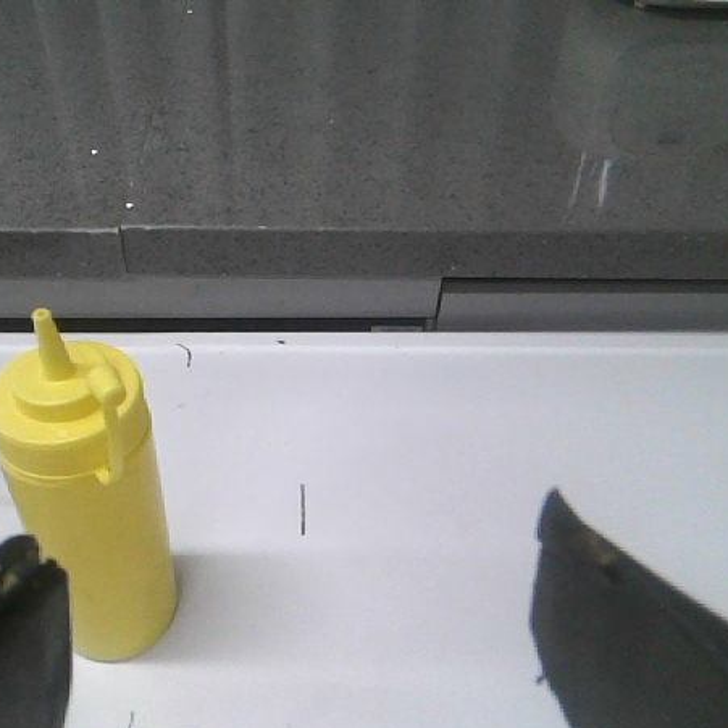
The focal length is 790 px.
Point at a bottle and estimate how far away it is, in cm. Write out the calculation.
Location: (70, 418)
Opposite edges: (15, 500), (157, 465)
Span in the image = √((157 − 15)² + (500 − 465)²) = 146 px
Actual span ≈ 5.8 cm
Distance from the camera = focal length × actual span / span in the image = 790 × 5.8 / 146 = 31.4 cm
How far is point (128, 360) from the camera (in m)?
0.323
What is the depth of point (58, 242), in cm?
52.6
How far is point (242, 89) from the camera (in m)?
0.688
